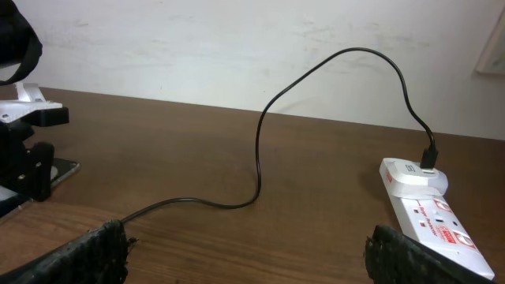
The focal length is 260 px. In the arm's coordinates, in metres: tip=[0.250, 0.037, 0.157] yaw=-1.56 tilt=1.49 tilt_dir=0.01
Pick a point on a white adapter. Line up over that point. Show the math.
White adapter: at (416, 185)
Where the gripper would land: below the picture
Error right in the picture ~ 0.214 m
Error up in the picture ~ 0.192 m
Picture right, in the arm's axes = (cos(yaw), sin(yaw)) = (cos(-1.56), sin(-1.56)) = (0.011, -1.000)
Picture up, in the arm's axes = (-sin(yaw), cos(yaw)) = (1.000, 0.011)
Move = error right * picture right + error up * picture up = 0.214 * (0.011, -1.000) + 0.192 * (1.000, 0.011) = (0.194, -0.212) m
Goal = tip + move = (0.250, 0.037) + (0.194, -0.212) = (0.444, -0.175) m
Length of the move = sqrt(0.194**2 + (-0.212)**2) = 0.287 m
Lined up to begin with (within 0.02 m)? 0.287 >= 0.02, so no
